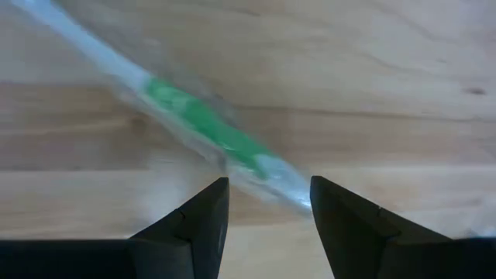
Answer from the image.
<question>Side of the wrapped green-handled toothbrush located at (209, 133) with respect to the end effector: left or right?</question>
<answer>Left for the wrapped green-handled toothbrush located at (209, 133).</answer>
